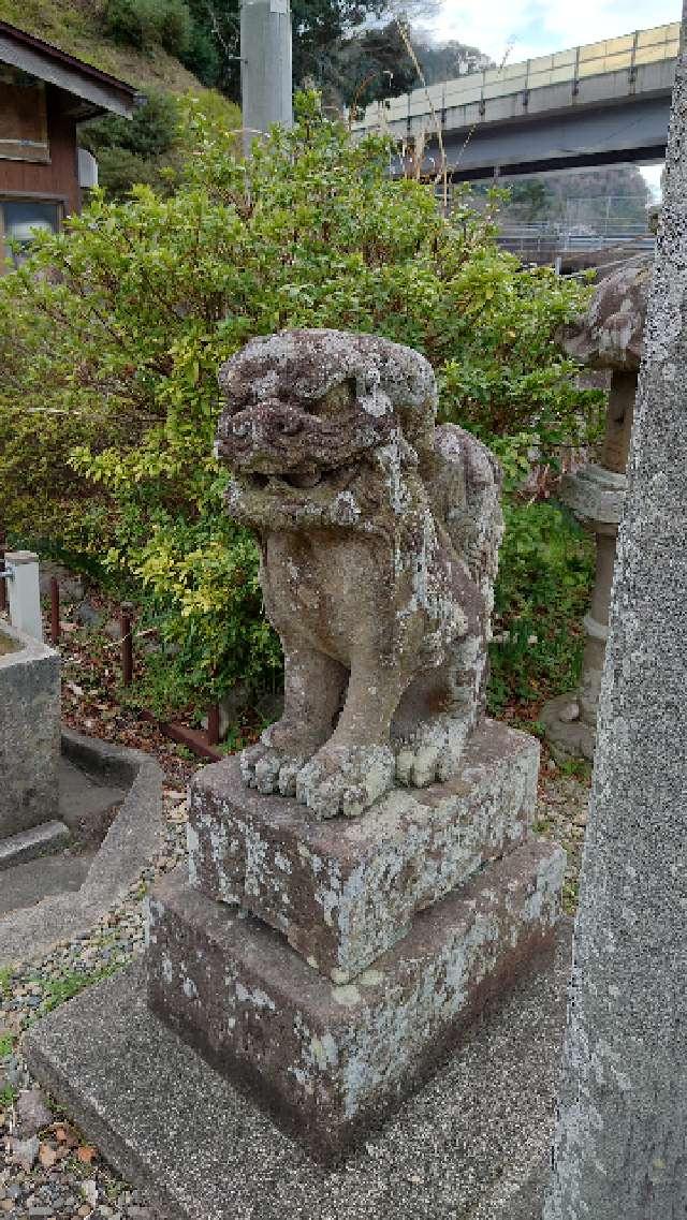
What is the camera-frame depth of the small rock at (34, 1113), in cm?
242.8
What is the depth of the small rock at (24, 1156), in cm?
232.4
